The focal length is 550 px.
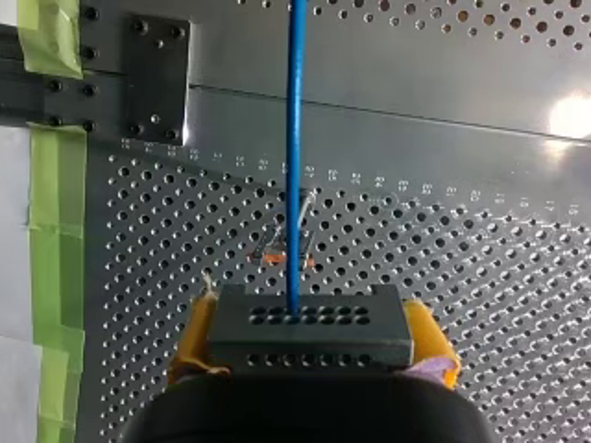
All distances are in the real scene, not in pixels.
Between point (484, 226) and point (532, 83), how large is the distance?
11.8cm

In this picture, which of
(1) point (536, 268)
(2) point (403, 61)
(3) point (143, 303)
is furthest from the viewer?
(3) point (143, 303)

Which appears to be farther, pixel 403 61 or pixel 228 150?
pixel 228 150

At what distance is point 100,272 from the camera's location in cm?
51.6

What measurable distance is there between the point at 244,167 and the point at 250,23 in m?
0.115

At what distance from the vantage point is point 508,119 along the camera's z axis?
44.4 cm

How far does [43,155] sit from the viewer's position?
49.2cm

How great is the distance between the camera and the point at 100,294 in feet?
1.711

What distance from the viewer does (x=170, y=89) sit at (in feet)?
1.515

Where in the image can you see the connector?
(311, 323)

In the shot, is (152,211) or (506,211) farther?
(152,211)

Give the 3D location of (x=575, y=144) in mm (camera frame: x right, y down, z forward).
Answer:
(222, -61, 444)

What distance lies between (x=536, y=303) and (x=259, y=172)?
26.5 cm

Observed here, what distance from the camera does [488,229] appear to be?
469 millimetres

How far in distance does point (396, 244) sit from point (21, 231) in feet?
1.115

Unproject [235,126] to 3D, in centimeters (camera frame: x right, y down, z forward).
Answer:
(-5.0, -7.9, 46.8)

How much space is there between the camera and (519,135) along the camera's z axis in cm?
44.7

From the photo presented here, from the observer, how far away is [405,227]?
47.8cm
